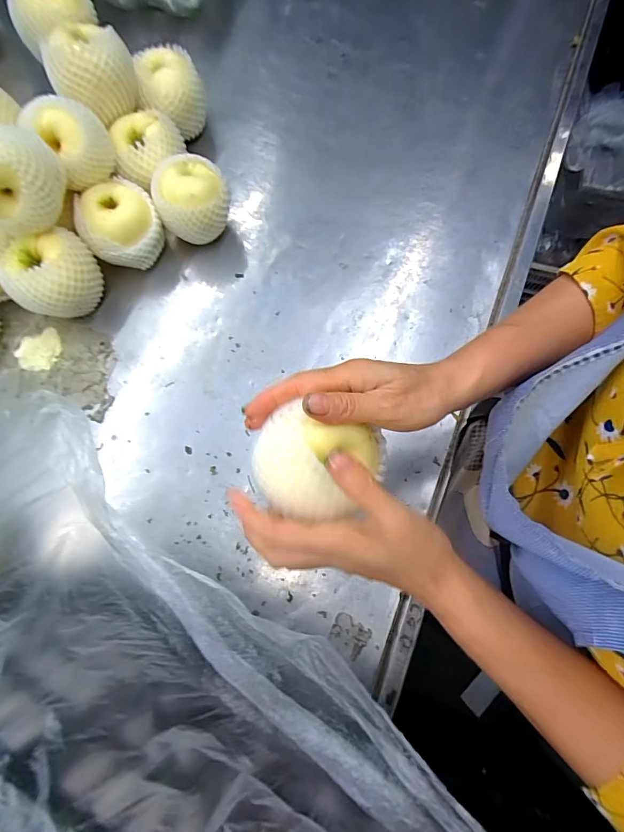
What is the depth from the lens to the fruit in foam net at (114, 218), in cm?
51.0
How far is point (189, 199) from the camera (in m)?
0.475
